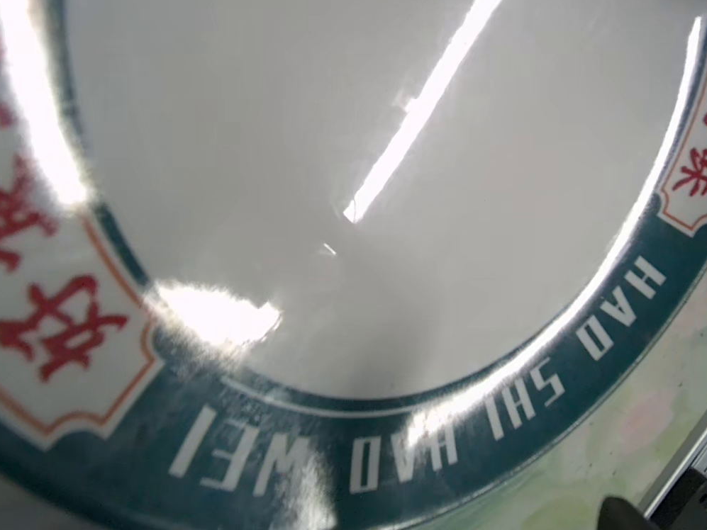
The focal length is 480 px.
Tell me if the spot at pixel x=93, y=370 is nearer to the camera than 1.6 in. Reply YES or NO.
NO

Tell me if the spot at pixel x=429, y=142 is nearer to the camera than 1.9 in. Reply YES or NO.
NO

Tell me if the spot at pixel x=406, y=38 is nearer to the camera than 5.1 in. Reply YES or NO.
YES

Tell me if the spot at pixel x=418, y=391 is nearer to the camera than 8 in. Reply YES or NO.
YES

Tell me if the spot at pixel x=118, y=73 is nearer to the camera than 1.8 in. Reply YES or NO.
NO

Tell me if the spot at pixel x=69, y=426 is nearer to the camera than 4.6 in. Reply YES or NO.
YES

